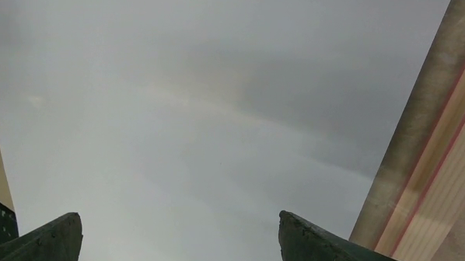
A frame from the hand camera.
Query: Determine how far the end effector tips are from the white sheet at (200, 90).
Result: about 0.088 meters
